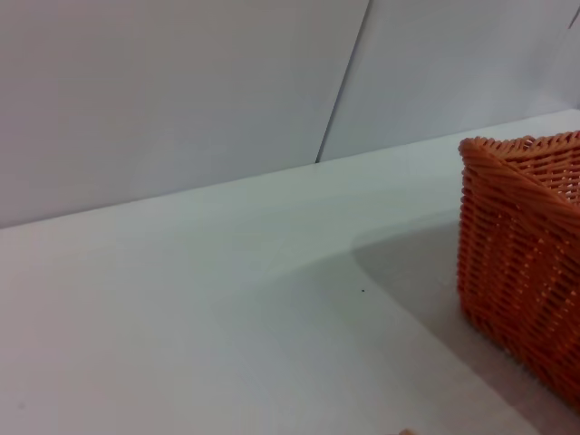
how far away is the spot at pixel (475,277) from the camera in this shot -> 30.0 centimetres.
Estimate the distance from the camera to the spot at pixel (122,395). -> Roughly 22.1 centimetres.
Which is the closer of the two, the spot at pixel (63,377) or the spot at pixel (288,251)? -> It's the spot at pixel (63,377).
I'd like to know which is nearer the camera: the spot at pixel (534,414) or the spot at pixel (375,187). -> The spot at pixel (534,414) is nearer the lens.
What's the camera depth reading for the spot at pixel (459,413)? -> 25.7 centimetres from the camera.
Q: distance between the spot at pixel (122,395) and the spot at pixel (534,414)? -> About 19.3 centimetres, straight-line.
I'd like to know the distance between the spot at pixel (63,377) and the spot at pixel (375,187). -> About 28.2 centimetres, straight-line.
